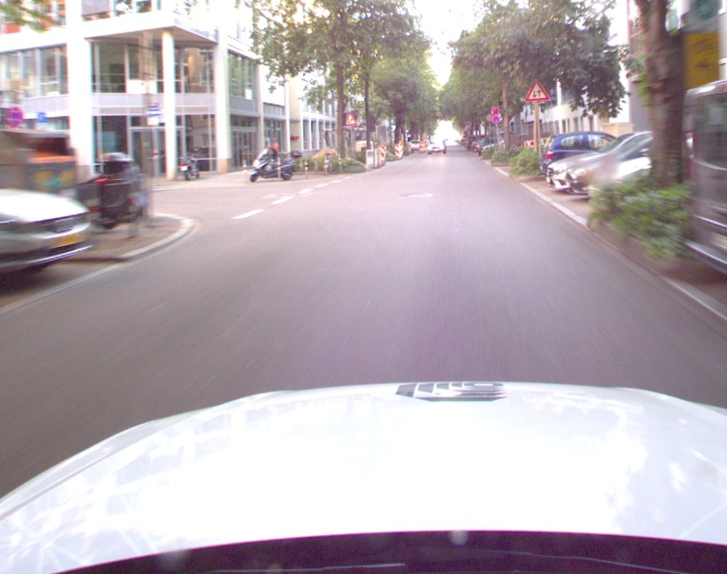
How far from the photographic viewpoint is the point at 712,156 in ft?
17.2

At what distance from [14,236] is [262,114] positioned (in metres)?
33.6

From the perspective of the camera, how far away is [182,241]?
1117 cm

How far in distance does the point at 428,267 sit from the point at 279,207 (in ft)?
27.1

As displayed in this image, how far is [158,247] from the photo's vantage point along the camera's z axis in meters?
10.4

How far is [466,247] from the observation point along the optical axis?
886 cm

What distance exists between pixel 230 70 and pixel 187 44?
3051 mm

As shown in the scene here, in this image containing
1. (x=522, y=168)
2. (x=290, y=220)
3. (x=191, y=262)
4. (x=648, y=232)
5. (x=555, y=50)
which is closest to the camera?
(x=648, y=232)

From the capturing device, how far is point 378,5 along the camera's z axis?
26.9 metres

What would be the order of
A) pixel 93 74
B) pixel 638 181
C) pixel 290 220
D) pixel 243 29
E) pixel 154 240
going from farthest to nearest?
pixel 243 29 > pixel 93 74 > pixel 290 220 > pixel 154 240 > pixel 638 181

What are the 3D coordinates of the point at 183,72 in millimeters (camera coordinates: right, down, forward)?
(-8843, -10393, 31977)

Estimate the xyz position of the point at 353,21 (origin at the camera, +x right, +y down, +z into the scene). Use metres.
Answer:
(-0.48, -11.25, 27.03)

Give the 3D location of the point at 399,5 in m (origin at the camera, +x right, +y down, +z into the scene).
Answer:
(1.56, -12.27, 27.35)

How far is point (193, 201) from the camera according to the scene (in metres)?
18.6

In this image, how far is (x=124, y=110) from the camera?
31370 mm

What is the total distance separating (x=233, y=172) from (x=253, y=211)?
2048 centimetres

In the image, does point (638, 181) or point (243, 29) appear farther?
point (243, 29)

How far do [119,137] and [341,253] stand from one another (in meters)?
26.0

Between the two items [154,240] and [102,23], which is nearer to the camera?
[154,240]

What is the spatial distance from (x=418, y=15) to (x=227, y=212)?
930 inches

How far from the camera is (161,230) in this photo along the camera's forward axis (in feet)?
40.1

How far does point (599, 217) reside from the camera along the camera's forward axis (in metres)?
9.81

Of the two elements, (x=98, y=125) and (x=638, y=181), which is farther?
(x=98, y=125)
